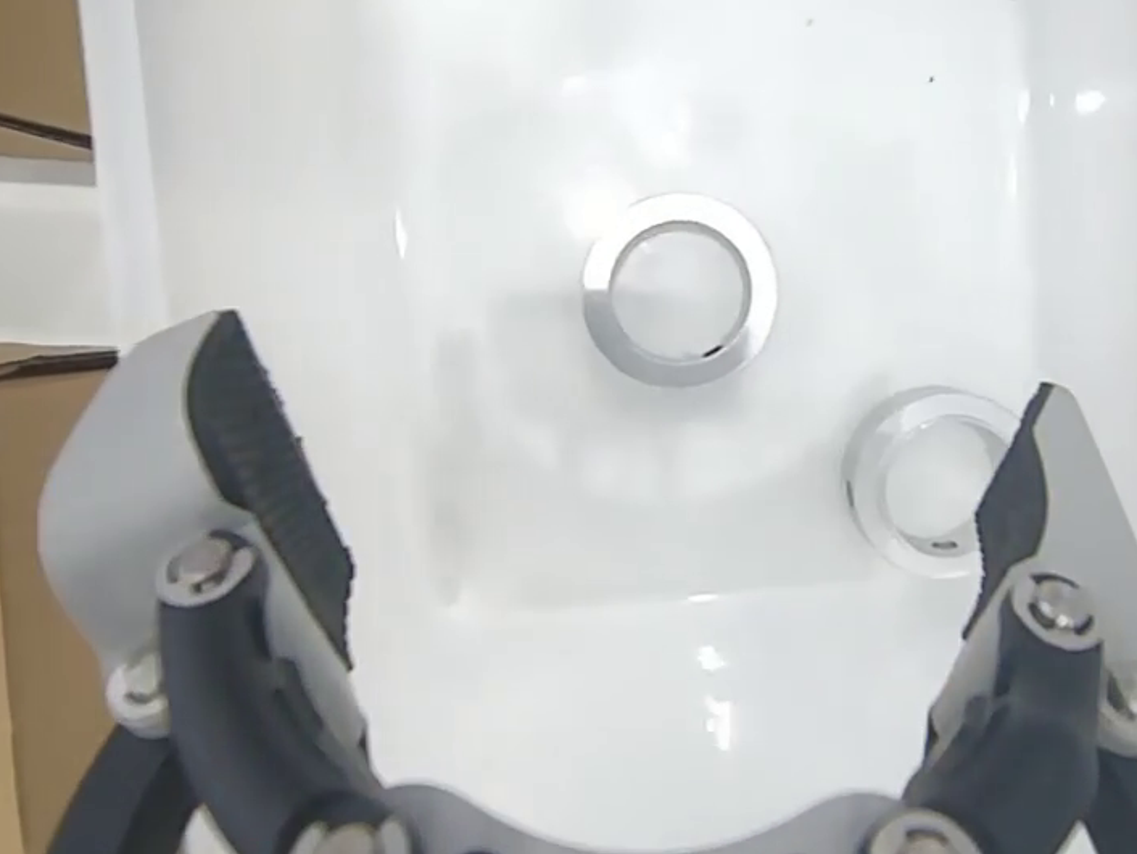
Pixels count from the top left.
**Question:** What's the camera's distance to the metal flanged bushing @ (736, 282)? Answer in cm. Answer in JSON.
**Answer:** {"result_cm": 20.8}

**Question:** Check whether the width of the metal flanged bushing @ (736, 282) is under 2 cm. Answer in JSON.
**Answer:** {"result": false}

